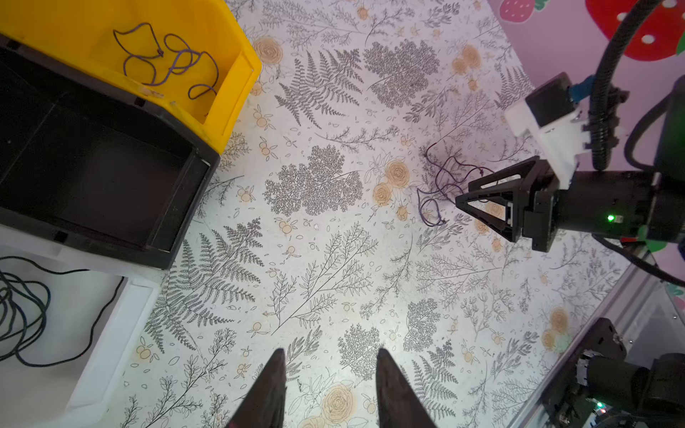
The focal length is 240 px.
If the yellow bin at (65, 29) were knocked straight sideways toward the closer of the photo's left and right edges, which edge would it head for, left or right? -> left
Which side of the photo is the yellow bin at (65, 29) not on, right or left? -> right
